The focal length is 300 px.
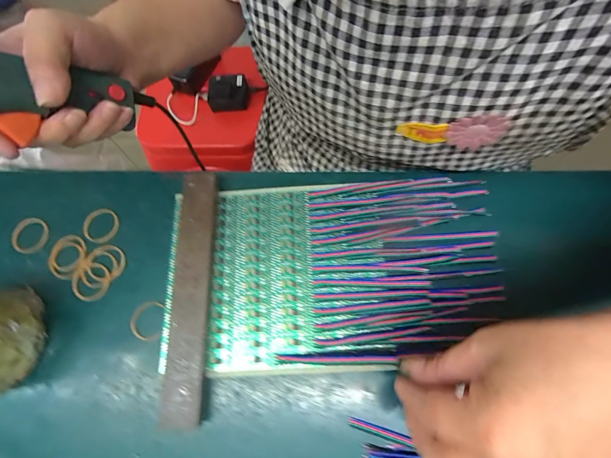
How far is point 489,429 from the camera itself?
0.415ft

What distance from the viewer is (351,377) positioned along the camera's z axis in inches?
9.36

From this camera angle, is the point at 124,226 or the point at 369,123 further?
the point at 124,226

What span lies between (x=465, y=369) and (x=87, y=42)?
1.076ft

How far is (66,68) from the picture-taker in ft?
0.651

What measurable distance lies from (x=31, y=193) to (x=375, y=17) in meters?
0.341

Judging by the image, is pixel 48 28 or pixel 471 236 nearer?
pixel 48 28

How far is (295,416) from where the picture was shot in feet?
0.770

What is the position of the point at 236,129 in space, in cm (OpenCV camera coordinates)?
(-15.6, -22.5, 67.4)

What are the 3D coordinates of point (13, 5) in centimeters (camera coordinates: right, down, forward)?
(-153.0, -117.3, 155.8)

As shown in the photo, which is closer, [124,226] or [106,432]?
[106,432]

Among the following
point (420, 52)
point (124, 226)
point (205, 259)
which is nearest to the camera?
point (420, 52)

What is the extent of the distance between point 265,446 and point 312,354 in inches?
2.95

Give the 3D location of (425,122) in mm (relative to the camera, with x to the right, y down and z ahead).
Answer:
(87, -78, 216)

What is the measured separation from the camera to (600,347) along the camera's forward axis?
0.411 feet

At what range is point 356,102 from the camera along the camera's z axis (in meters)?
0.220

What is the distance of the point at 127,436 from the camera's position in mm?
235

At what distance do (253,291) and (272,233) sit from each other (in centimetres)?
5.6

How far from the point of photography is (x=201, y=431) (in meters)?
0.232

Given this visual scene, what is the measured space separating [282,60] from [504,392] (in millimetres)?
256

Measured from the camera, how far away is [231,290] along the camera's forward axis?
26.4cm

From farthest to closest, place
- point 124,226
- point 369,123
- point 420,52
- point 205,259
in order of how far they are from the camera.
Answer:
point 124,226 > point 205,259 > point 369,123 > point 420,52

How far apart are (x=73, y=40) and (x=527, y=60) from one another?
0.286m
